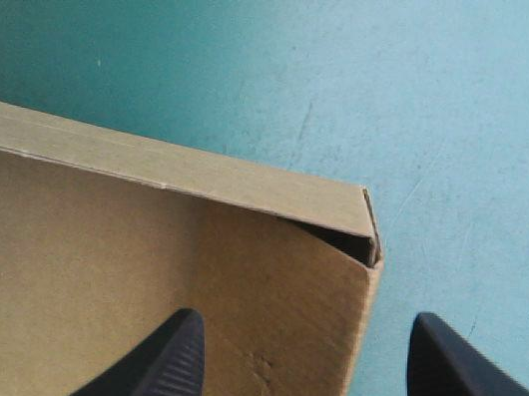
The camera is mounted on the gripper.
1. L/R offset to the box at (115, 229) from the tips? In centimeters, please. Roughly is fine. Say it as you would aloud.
left by eleven centimetres
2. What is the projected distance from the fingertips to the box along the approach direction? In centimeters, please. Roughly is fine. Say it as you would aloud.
sixteen centimetres
